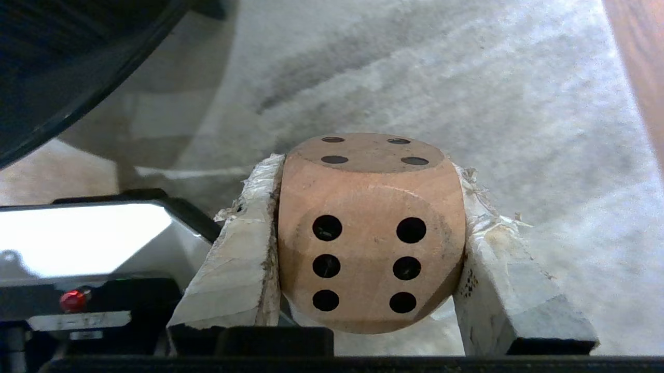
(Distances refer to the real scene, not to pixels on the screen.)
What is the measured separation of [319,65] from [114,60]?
462mm

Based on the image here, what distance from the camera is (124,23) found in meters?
0.231

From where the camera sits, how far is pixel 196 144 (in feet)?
2.161

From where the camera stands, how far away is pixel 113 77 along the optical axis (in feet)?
0.773

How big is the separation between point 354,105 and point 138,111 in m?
0.424

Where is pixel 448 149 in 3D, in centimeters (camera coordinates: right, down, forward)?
(23.3, -7.7, 66.7)

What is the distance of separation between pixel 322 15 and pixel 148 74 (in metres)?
0.357

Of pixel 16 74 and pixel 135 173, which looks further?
pixel 135 173

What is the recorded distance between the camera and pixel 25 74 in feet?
0.755

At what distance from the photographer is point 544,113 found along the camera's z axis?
0.666 meters

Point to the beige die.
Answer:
(370, 233)

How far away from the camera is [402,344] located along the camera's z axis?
0.697m

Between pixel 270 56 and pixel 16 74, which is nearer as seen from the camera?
pixel 16 74

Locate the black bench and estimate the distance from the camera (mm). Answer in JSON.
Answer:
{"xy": [56, 77], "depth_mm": 231}

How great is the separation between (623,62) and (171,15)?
0.834 meters

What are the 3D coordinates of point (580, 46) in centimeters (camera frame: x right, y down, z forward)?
(49.8, -28.5, 66.0)

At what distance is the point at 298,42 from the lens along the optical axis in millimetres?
647

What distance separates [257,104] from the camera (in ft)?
2.148
